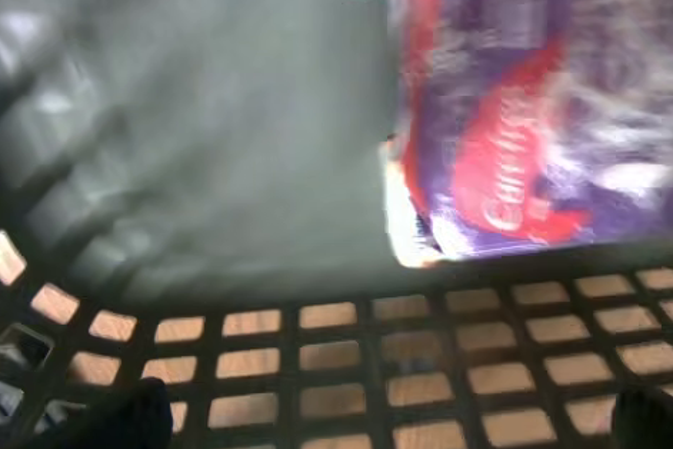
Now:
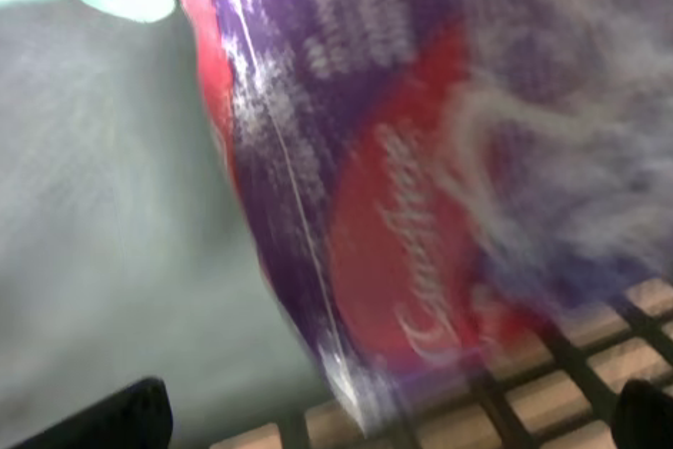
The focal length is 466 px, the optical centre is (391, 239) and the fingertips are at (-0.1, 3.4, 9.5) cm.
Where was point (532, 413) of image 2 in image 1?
[543, 337]
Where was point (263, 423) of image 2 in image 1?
[341, 301]
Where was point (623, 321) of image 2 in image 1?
[630, 285]
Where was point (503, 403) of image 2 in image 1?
[523, 326]
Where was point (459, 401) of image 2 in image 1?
[490, 314]
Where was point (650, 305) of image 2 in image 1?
[656, 284]
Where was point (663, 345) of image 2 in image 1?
[658, 313]
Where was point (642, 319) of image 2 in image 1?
[645, 289]
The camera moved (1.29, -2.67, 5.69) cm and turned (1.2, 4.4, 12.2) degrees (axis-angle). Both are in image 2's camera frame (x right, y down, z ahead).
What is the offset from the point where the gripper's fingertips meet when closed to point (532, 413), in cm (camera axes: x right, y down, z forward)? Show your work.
Match in image 1: (543, 337)
Lens distortion: small
With the camera's turn undone = (543, 337) rotated by (-1.2, -4.4, -12.2) degrees = (523, 315)
Disparity in y = 315 − 413 = -98 px
Pixels from centre = 315 − 239 = 76 px
Depth = (focal length × move down − pixels from centre × move ahead) ÷ disparity = (466 × (-2.67) − 76 × 5.69) ÷ (-98) = (-1244.22 − 432.44) ÷ (-98) = -1676.66 ÷ (-98) = 17.1 cm
Right of the camera = (x − centre x) × depth ÷ focal length = (532 − 391) × 17.1 ÷ 466 = 5.2 cm
Down from the camera = (y − centre y) × depth ÷ focal length = (413 − 239) × 17.1 ÷ 466 = 6.4 cm
Offset = (right, down, depth) − fingertips = (5.2, 6.4, 17.1) − (-0.1, 3.4, 9.5) = (5.3, 3.0, 7.6) cm
Between the fingers? no
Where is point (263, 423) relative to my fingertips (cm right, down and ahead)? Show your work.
Match in image 1: (341, 301)
Lens distortion: small
With the camera's turn undone = (341, 301) rotated by (-1.2, -4.4, -12.2) degrees = (320, 325)
Disparity in y = 325 − 423 = -98 px
Pixels from centre = 325 − 239 = 86 px
Depth = (focal length × move down − pixels from centre × move ahead) ÷ disparity = (466 × (-2.67) − 86 × 5.69) ÷ (-98) = (-1244.22 − 489.34) ÷ (-98) = -1733.56 ÷ (-98) = 17.7 cm
Right of the camera = (x − centre x) × depth ÷ focal length = (263 − 391) × 17.7 ÷ 466 = -4.9 cm
Down from the camera = (y − centre y) × depth ÷ focal length = (423 − 239) × 17.7 ÷ 466 = 7.0 cm
Offset = (right, down, depth) − fingertips = (-4.9, 7.0, 17.7) − (-0.1, 3.4, 9.5) = (-4.8, 3.6, 8.2) cm
Between the fingers? no
